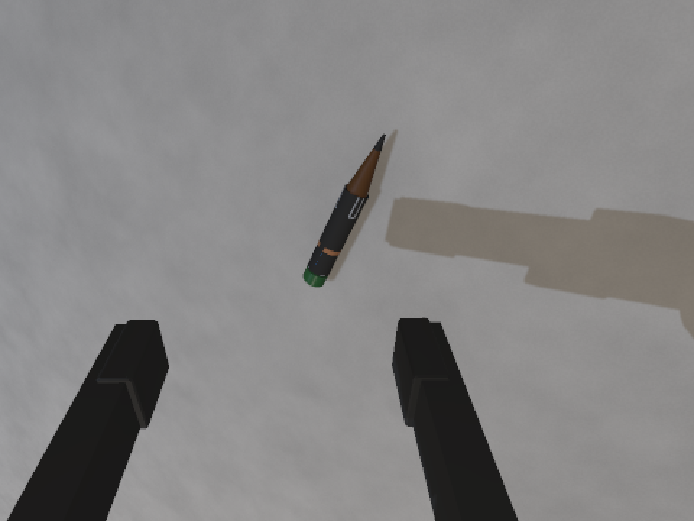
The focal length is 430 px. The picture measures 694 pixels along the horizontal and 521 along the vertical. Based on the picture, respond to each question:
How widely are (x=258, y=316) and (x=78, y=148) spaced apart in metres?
0.164

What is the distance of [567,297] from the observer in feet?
0.642

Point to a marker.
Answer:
(341,220)

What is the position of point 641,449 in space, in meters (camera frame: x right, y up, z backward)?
(0.133, -0.086, -0.209)

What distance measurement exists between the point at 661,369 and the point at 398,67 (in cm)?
16.8

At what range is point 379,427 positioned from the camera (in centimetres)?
26.3

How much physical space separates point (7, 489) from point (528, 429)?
68.8 cm

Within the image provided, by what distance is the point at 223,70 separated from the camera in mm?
215

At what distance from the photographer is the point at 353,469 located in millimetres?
285

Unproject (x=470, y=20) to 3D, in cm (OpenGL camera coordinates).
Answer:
(4.7, 9.2, -17.1)

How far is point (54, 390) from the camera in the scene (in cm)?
40.4

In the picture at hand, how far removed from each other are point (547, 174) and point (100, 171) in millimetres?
261

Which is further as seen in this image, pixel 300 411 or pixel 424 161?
pixel 300 411

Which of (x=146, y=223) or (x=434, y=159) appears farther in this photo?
(x=146, y=223)

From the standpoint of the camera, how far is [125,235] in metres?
0.286

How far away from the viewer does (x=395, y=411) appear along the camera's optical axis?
0.254m

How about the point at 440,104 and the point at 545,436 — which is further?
the point at 545,436

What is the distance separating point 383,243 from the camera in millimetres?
218
